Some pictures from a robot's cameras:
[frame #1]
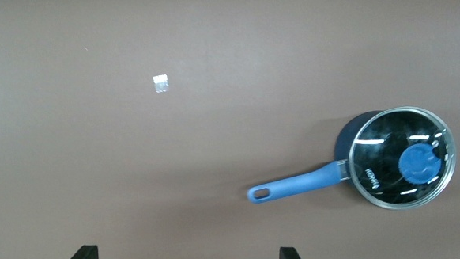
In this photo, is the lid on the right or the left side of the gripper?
Right
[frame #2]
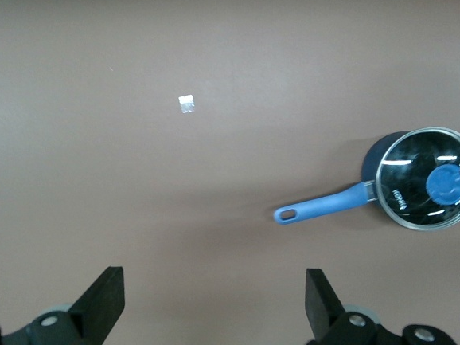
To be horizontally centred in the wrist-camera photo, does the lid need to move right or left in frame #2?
Left
